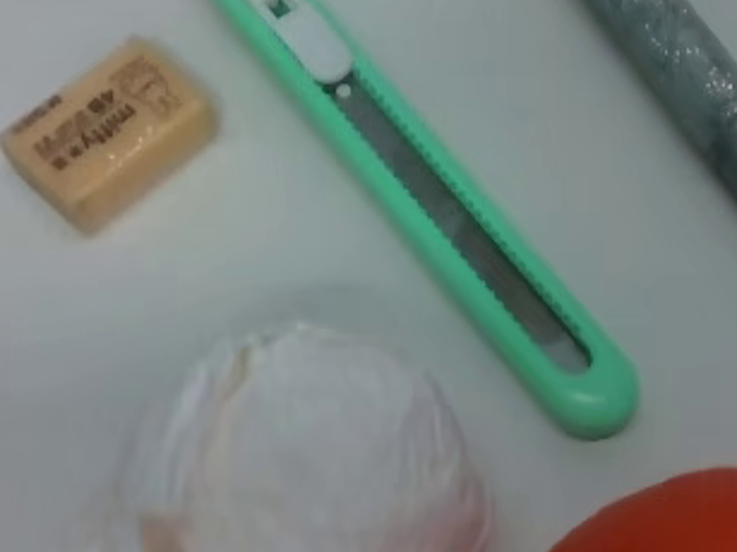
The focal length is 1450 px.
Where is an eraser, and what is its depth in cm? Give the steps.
Position in the image: (111, 130)
Edge pixels: (36, 192), (189, 72)
Size in the image = √((189 − 36)² + (192 − 72)²) = 194 px
True size ≈ 3.4 cm
Depth = focal length × true size ÷ size in the image = 1450 × 3.4 ÷ 194 = 25.4 cm
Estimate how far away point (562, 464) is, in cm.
23.9
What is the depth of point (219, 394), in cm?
19.8
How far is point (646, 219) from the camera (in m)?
0.262
